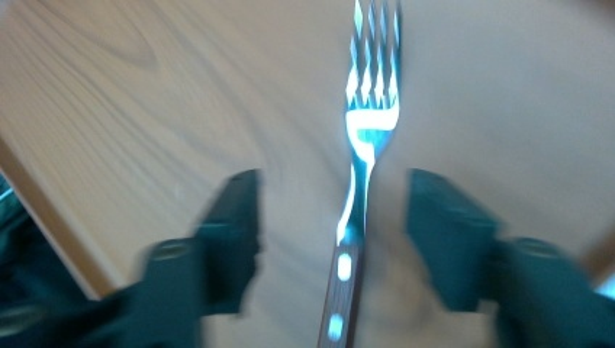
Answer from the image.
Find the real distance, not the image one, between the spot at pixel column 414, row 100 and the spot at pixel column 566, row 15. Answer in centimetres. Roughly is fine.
7
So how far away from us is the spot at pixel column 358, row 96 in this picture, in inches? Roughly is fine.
6
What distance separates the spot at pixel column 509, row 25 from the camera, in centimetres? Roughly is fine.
14
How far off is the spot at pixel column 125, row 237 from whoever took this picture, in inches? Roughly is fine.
7
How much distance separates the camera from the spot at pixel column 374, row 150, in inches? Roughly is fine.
6
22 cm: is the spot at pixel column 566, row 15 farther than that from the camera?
no
